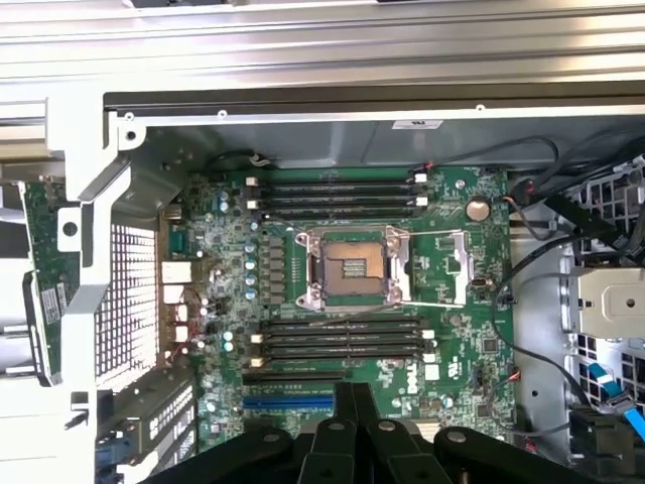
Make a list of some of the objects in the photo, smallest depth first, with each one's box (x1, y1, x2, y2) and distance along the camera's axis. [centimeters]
1. blue plastic clip: [95, 437, 133, 467]; 23.3 cm
2. blue plastic clip: [589, 363, 645, 442]; 24.2 cm
3. black cable: [623, 202, 645, 252]; 27.1 cm
4. black cable: [423, 135, 559, 167]; 27.4 cm
5. black cable: [533, 124, 643, 190]; 27.8 cm
6. black cable: [490, 234, 590, 406]; 30.3 cm
7. green circuit board: [20, 183, 80, 384]; 30.6 cm
8. black cable: [207, 148, 266, 164]; 31.2 cm
9. black cable: [572, 243, 623, 267]; 32.9 cm
10. black cable: [530, 136, 645, 205]; 33.3 cm
11. black cable: [507, 160, 594, 178]; 35.2 cm
12. black cable: [486, 375, 570, 438]; 35.3 cm
13. green circuit board: [169, 167, 513, 451]; 35.5 cm

